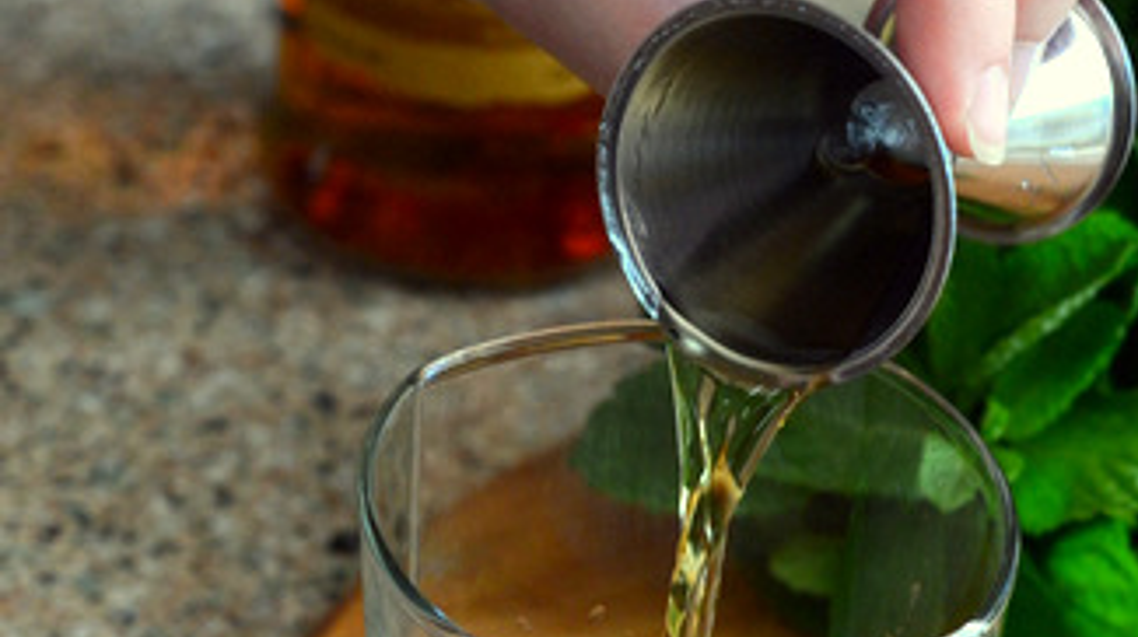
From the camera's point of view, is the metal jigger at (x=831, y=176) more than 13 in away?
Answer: yes
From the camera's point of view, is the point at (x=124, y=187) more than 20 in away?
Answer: yes
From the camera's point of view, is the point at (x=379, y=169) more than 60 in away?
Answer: no
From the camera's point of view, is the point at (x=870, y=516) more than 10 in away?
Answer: yes
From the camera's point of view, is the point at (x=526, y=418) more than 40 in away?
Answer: no
